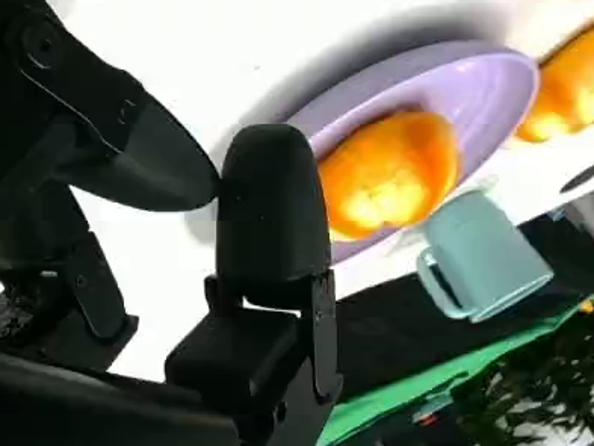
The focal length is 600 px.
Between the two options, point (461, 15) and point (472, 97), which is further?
point (472, 97)

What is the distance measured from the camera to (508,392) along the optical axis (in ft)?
12.775

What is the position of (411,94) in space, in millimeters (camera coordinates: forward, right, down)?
(311, 57, -64)

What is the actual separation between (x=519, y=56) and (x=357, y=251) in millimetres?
169

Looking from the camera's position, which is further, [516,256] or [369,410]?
[369,410]

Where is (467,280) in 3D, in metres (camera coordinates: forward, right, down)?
(0.506, 0.142, 0.049)

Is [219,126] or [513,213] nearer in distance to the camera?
[219,126]

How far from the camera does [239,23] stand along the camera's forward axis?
0.708ft

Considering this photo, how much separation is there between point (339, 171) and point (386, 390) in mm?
681

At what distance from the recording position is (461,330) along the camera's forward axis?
1.002 meters

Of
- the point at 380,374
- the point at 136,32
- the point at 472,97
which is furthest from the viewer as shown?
the point at 380,374

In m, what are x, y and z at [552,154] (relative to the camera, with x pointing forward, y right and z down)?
(0.562, 0.231, -0.061)

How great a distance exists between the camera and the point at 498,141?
0.375 metres

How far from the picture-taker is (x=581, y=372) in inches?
152.22

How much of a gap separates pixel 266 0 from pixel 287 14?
0.014 m

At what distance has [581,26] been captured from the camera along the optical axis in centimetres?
35.9

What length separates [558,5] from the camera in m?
0.324

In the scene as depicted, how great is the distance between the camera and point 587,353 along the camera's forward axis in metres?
3.860

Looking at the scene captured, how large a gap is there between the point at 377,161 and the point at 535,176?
35.6cm

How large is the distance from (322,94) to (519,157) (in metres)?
0.306

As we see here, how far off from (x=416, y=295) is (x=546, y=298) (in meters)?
0.261

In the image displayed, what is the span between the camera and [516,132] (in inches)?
15.18

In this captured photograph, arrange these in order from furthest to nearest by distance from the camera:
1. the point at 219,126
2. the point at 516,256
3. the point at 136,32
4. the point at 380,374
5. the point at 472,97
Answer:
the point at 380,374 > the point at 516,256 > the point at 472,97 > the point at 219,126 > the point at 136,32
